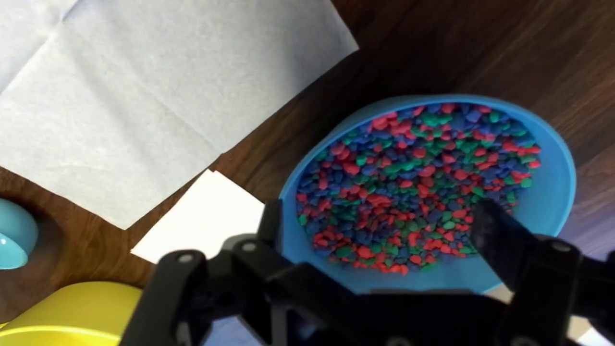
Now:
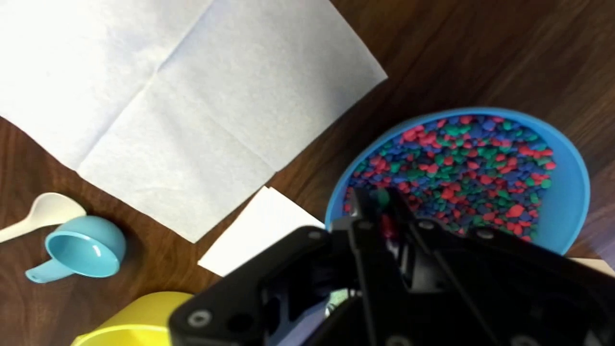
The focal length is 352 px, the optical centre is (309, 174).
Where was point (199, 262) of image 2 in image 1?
[132, 251]
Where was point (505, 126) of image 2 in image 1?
[492, 118]
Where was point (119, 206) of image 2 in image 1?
[28, 186]
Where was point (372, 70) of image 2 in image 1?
[340, 39]
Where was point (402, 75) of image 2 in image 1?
[376, 47]
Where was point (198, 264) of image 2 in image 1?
[131, 252]
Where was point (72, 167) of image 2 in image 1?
out of view
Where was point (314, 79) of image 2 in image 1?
[269, 44]
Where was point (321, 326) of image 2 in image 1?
on the gripper
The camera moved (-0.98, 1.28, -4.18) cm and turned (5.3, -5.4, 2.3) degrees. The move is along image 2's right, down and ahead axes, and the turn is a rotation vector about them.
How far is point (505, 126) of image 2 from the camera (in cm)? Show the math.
Match in image 1: (492, 118)
Lens distortion: small
Corrected for the turn = (492, 118) rotated by (-5.3, 5.4, -2.3) degrees = (532, 141)
Disparity in x = 532 - 505 = 27 px
Pixels from centre = 532 - 309 = 223 px
Depth = (focal length * move right - pixels from centre * move ahead) / disparity = (352 * (-0.98) - 223 * (-4.18)) / 27 = (-344.96 - (-932.14)) / 27 = 587.18 / 27 = 21.7 cm
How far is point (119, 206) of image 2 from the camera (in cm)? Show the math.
Match in image 1: (28, 186)
Lens distortion: small
Corrected for the turn = (28, 186) rotated by (-5.3, 5.4, -2.3) degrees = (78, 227)
Disparity in x = 78 - 119 = -41 px
Pixels from centre = 78 - 309 = -231 px
Depth = (focal length * move right - pixels from centre * move ahead) / disparity = (352 * (-0.98) - (-231) * (-4.18)) / (-41) = (-344.96 - 965.58) / (-41) = -1310.54 / (-41) = 32.0 cm
